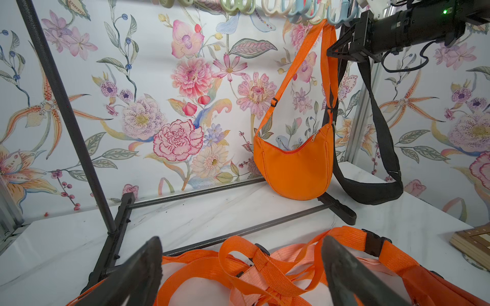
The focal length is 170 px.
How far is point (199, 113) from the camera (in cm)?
54.8
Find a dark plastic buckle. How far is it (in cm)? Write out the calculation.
Position in the image: (375, 241)
Opposite edges: (369, 254), (377, 235)
Size in the image = sqrt((377 - 369)^2 + (254 - 235)^2) = 21 px
Real size: about 4.3 cm
Distance from the camera = focal length * real size / size in the image = 170 * 4.3 / 21 = 34.8 cm
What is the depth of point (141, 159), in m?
0.530
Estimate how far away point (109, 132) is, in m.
0.480
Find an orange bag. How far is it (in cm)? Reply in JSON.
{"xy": [296, 172], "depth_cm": 52.7}
